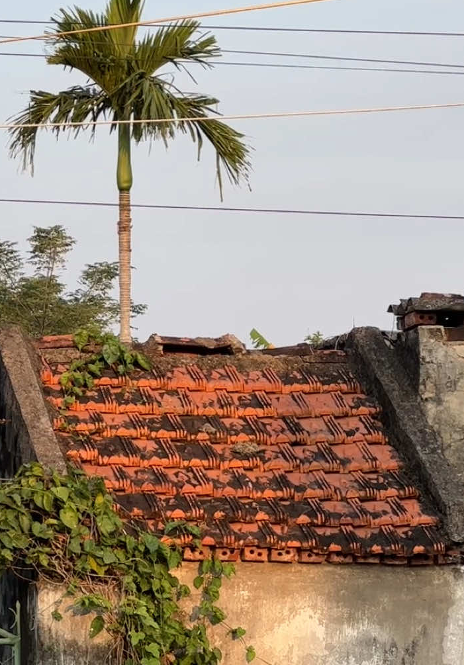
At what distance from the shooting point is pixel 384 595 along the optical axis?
16200 mm

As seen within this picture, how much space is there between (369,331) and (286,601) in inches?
141

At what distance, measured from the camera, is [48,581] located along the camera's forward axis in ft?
49.5

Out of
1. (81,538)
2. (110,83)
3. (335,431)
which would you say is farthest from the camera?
(110,83)

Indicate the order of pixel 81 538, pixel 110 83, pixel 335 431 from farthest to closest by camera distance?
pixel 110 83 > pixel 335 431 > pixel 81 538

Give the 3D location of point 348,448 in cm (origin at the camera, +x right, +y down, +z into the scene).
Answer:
(73, 72, 1770)

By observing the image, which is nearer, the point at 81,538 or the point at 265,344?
the point at 81,538

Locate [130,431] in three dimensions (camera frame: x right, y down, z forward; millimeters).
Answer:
(-615, 599, 17188)

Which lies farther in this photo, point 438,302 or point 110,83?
point 110,83

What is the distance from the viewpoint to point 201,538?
1556 centimetres

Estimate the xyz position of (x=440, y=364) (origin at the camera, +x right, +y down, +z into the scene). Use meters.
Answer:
(1.33, 0.21, 18.05)

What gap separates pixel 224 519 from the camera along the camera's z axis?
16.0 m

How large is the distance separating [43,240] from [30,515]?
4278 cm

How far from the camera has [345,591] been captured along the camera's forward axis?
635 inches

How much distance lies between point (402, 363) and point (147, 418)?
78.5 inches

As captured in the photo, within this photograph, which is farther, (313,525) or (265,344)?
(265,344)

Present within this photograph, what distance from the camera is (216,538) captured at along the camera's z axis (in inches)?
615

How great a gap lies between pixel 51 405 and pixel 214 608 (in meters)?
2.52

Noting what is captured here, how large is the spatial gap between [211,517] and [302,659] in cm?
95

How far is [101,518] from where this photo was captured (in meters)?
15.3

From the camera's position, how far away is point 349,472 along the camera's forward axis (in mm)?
17276

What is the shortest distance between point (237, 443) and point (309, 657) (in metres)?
1.92

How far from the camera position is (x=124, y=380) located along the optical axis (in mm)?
18116
